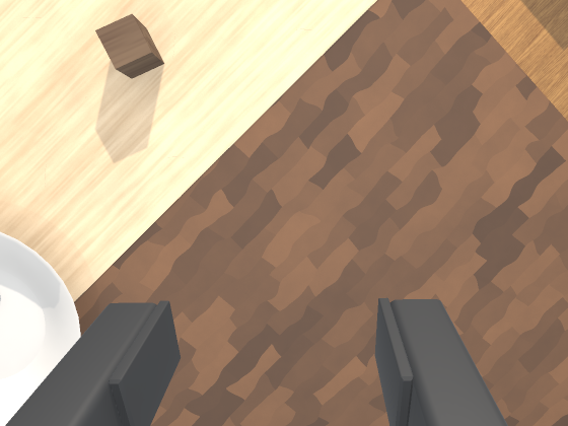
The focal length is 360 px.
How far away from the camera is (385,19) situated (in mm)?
336

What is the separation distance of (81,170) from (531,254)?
45.4 centimetres

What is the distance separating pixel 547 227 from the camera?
35.8cm

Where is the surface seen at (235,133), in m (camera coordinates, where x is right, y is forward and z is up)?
(-0.044, 0.348, 0.075)

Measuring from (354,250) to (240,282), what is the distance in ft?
0.387

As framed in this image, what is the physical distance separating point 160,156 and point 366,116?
0.199 meters

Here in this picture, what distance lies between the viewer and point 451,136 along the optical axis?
13.70 inches

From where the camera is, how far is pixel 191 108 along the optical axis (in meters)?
0.346

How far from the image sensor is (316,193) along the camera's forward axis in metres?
0.355

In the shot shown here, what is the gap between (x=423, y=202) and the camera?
1.168 ft

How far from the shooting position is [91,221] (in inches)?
14.12

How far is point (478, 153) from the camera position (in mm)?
350

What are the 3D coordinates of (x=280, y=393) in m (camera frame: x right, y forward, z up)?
(-0.002, 0.380, -0.187)
